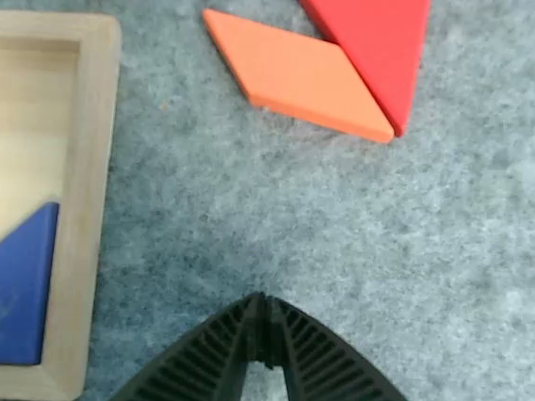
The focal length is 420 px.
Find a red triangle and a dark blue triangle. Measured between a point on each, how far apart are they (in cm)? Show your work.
Red triangle: at (378, 39), depth ≈ 14.1 cm
Dark blue triangle: at (15, 293), depth ≈ 12.4 cm
Gap across the image ≈ 13.6 cm
Depth gap = 14.1 − 12.4 = 1.7 cm
Straight-line distance = √(gap across the image² + depth gap²) = √(13.6² + 1.7²) = 13.7 cm
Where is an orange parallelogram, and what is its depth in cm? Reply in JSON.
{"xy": [302, 85], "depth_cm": 13.7}
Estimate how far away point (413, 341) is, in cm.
13.5
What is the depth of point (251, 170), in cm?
14.1
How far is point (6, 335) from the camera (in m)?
0.12
